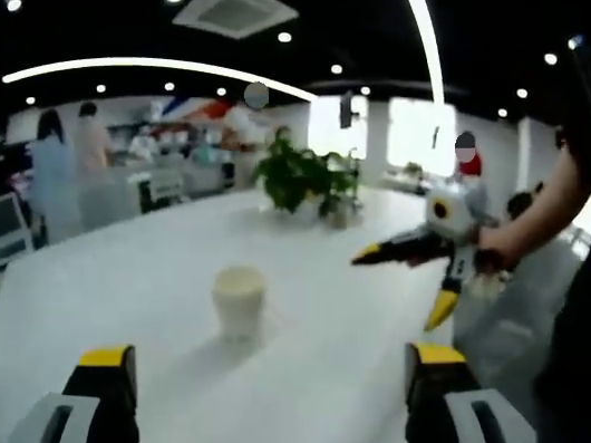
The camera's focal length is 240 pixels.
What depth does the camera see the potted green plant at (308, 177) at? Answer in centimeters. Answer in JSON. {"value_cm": 76.1}
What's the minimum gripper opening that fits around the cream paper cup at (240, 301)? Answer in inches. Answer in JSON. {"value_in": 2.5}
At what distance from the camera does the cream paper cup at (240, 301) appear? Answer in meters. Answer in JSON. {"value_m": 0.292}
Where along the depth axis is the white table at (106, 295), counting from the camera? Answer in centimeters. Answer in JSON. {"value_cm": 43.6}
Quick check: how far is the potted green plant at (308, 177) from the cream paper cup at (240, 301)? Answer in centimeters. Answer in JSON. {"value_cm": 58.3}
